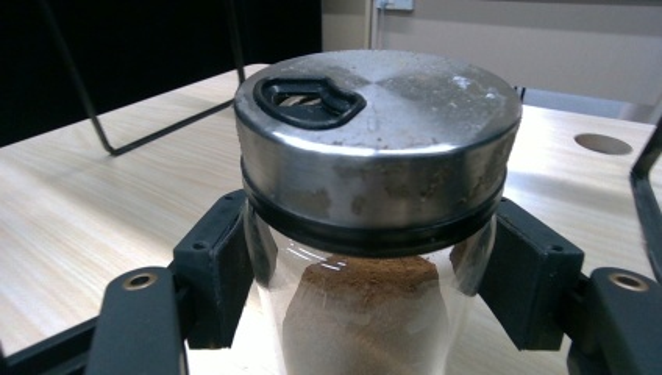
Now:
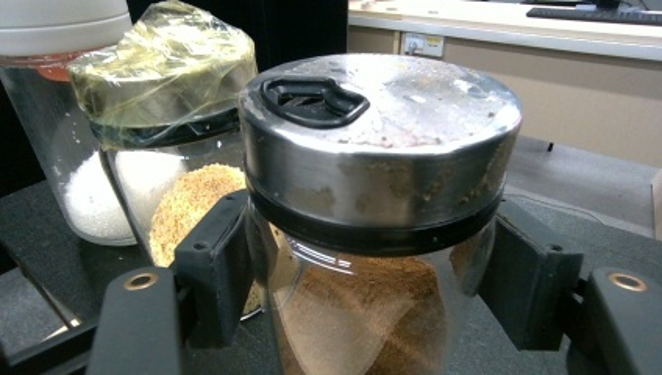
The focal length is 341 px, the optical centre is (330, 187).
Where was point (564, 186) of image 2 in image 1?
hidden
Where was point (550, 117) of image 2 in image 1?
[514, 60]
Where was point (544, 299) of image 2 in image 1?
on the gripper
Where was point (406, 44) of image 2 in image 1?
[378, 1]
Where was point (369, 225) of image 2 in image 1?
on the gripper
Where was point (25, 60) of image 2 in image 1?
out of view
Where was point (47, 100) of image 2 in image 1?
out of view
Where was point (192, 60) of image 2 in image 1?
out of view
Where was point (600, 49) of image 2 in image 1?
out of view
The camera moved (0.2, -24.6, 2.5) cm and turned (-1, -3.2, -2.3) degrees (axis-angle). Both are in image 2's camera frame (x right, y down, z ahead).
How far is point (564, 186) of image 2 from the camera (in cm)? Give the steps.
Same point in image 1: hidden, so can't triangulate
Estimated depth ~ 167.2 cm
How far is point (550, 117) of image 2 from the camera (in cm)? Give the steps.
Same point in image 1: (514, 60)
Lens distortion: small
With the camera's turn undone = (514, 60) rotated by (1, 3.2, 2.3) degrees = (546, 57)
Disparity in y = 57 - 117 = -60 px
Pixels from centre = 57 - 187 = -130 px
Depth = (focal length * move down - pixels from centre * move ahead) / disparity = (341 * (-24.6) - (-130) * 2.5) / (-60) = (-8388.6 - (-325)) / (-60) = -8063.6 / (-60) = 134.4 cm
